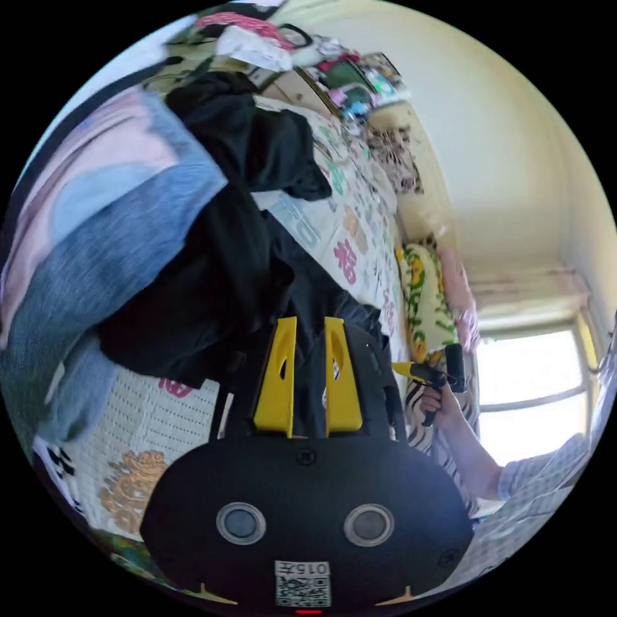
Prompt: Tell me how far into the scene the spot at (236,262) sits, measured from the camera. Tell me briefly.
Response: Approximately 14.8 cm.

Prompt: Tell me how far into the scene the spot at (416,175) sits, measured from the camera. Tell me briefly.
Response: Approximately 107.8 cm.

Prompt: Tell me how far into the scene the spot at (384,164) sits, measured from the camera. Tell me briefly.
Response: Approximately 102.3 cm.

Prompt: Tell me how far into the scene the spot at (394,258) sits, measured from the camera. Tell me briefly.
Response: Approximately 107.4 cm.

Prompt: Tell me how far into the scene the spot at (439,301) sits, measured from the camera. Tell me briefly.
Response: Approximately 106.5 cm.

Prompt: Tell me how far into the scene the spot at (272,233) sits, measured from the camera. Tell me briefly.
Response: Approximately 25.9 cm.

